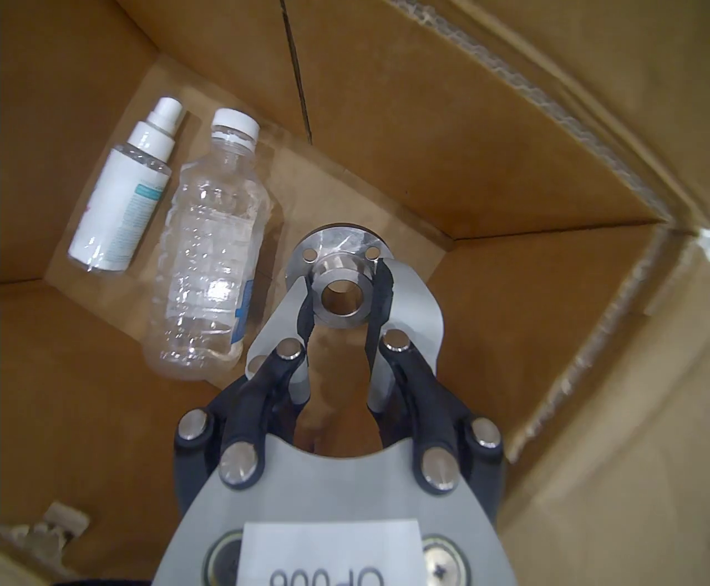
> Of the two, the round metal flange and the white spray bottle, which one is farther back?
The white spray bottle
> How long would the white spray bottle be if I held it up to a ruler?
Around 13.5 cm
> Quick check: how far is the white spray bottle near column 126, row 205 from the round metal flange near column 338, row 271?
Around 16.9 cm
